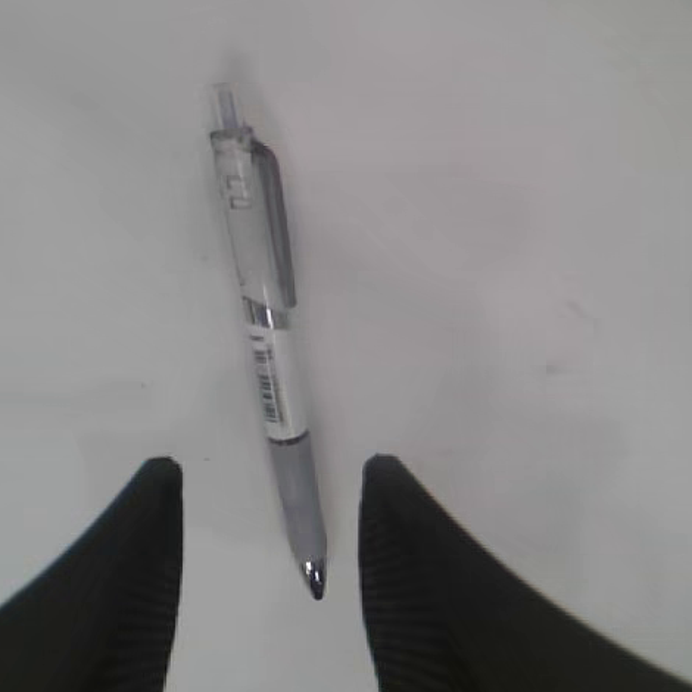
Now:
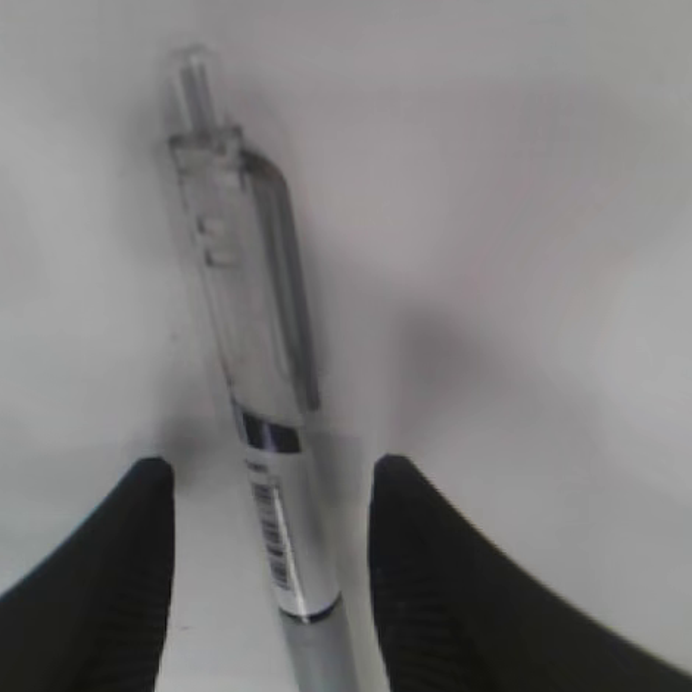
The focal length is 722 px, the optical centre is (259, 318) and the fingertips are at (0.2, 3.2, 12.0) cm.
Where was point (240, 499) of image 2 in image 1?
[243, 365]
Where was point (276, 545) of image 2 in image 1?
[267, 391]
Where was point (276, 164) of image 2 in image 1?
[271, 150]
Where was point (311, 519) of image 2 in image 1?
[292, 374]
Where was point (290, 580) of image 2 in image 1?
[276, 415]
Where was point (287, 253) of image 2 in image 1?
[278, 203]
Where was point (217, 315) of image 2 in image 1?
[235, 241]
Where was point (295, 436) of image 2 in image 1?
[282, 318]
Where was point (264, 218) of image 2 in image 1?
[265, 181]
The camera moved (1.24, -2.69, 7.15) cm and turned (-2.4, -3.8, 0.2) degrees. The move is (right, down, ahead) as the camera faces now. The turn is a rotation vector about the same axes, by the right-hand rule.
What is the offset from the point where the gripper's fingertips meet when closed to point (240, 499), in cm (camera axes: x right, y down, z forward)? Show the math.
Match in image 1: (243, 365)
Lens distortion: small
Without the rotation = (243, 365) rotated by (2.4, 3.8, -0.2) degrees = (291, 335)
Disparity in y = 335 − 499 = -164 px
Pixels from centre = 335 − 318 = 17 px
Depth = (focal length × move down − pixels from centre × move ahead) ÷ disparity = (722 × (-2.69) − 17 × 7.15) ÷ (-164) = (-1942.18 − 121.55) ÷ (-164) = -2063.73 ÷ (-164) = 12.6 cm
Right of the camera = (x − centre x) × depth ÷ focal length = (240 − 259) × 12.6 ÷ 722 = -0.3 cm
Down from the camera = (y − centre y) × depth ÷ focal length = (499 − 318) × 12.6 ÷ 722 = 3.2 cm
Offset = (right, down, depth) − fingertips = (-0.3, 3.2, 12.6) − (0.2, 3.2, 12.0) = (-0.5, 0.0, 0.6) cm
Between the fingers? maybe
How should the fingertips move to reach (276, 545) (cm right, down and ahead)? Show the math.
Match in image 1: (267, 391)
Lens distortion: small
Without the rotation = (267, 391) rotated by (2.4, 3.8, -0.2) degrees = (315, 361)
Disparity in y = 361 − 545 = -184 px
Pixels from centre = 361 − 318 = 43 px
Depth = (focal length × move down − pixels from centre × move ahead) ÷ disparity = (722 × (-2.69) − 43 × 7.15) ÷ (-184) = (-1942.18 − 307.45) ÷ (-184) = -2249.63 ÷ (-184) = 12.2 cm
Right of the camera = (x − centre x) × depth ÷ focal length = (276 − 259) × 12.2 ÷ 722 = 0.3 cm
Down from the camera = (y − centre y) × depth ÷ focal length = (545 − 318) × 12.2 ÷ 722 = 3.8 cm
Offset = (right, down, depth) − fingertips = (0.3, 3.8, 12.2) − (0.2, 3.2, 12.0) = (0.1, 0.6, 0.2) cm
Between the fingers? yes
